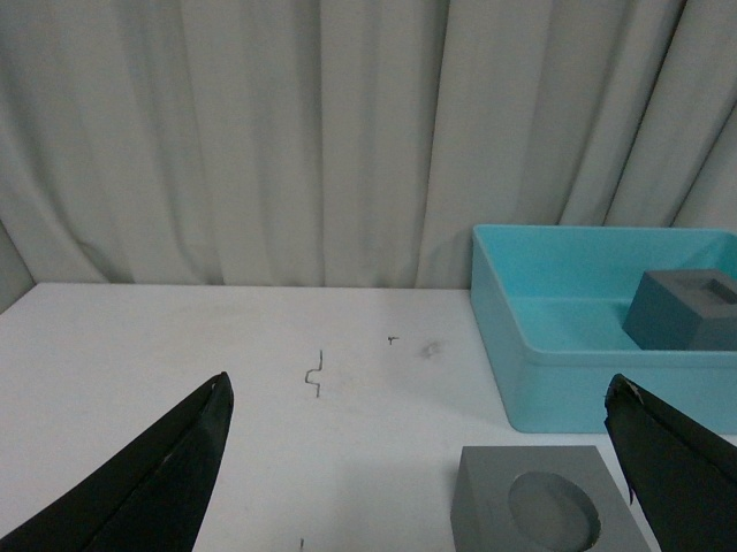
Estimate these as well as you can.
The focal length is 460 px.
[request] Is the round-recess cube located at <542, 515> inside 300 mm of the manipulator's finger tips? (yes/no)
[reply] yes
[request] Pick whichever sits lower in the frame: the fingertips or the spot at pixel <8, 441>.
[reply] the spot at pixel <8, 441>
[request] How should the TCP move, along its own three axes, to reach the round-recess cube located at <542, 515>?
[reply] right: 96 mm, down: 189 mm, forward: 89 mm
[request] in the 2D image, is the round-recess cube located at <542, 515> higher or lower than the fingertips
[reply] lower
